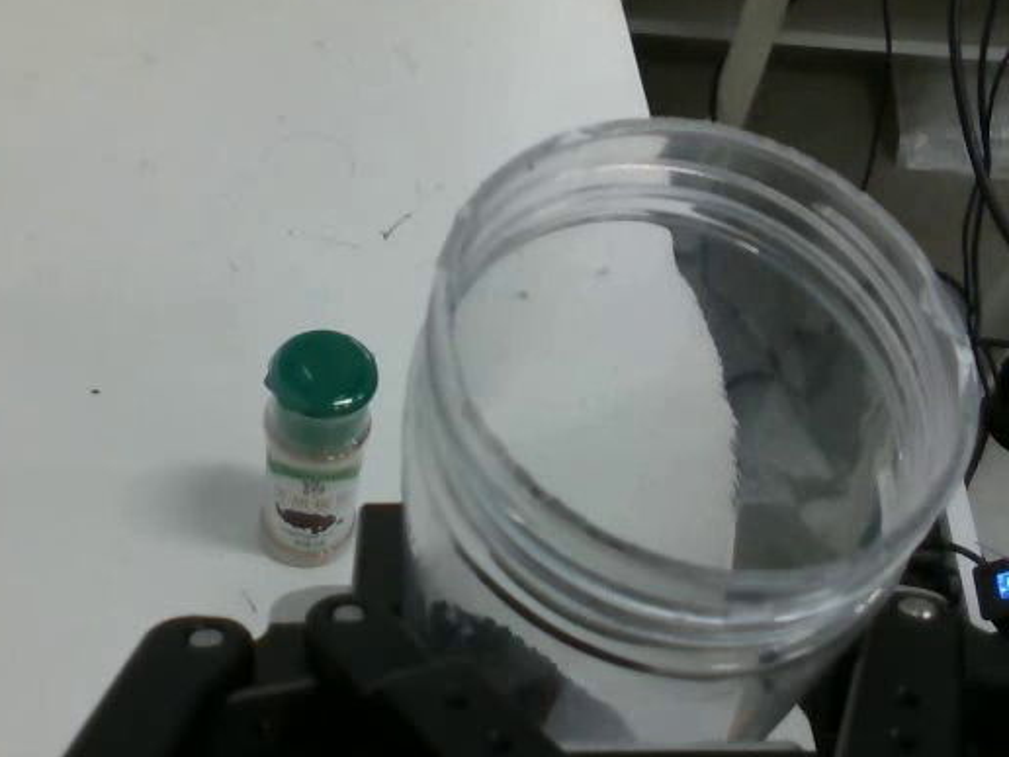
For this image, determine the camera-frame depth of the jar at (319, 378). 393 millimeters
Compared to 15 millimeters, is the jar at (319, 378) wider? yes
